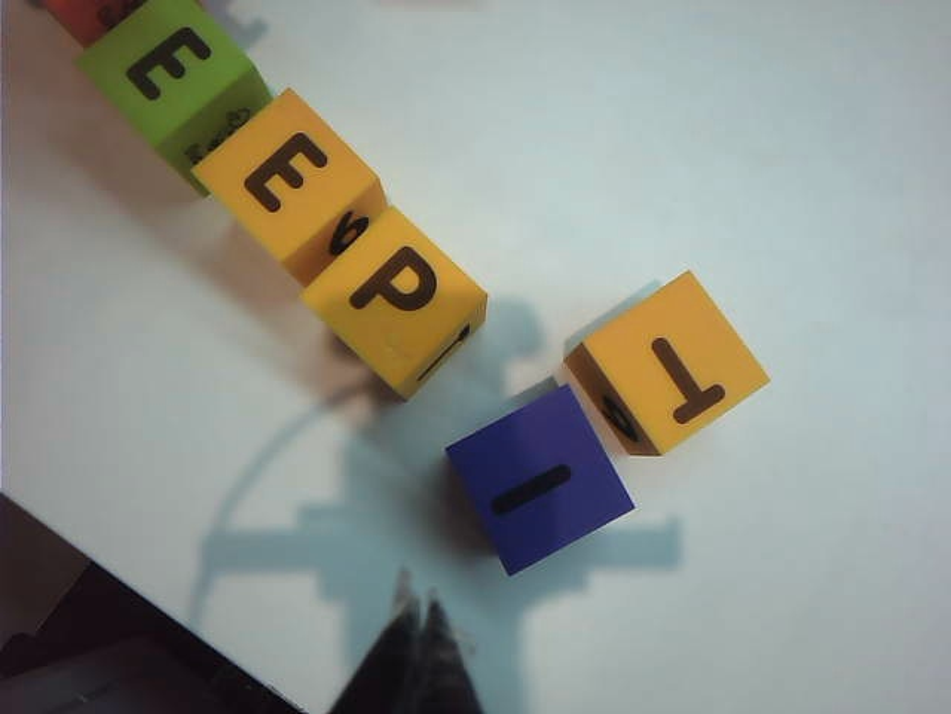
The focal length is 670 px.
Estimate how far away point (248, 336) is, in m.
0.295
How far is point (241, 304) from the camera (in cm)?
29.7
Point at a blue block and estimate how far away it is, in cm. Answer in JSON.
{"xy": [543, 484], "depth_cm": 24.0}
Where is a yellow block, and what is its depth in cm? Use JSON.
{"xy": [669, 365], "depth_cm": 24.8}
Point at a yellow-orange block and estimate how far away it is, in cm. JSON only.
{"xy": [394, 298], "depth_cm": 24.9}
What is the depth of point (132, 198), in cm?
30.3
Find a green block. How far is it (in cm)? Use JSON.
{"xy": [170, 67], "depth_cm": 25.9}
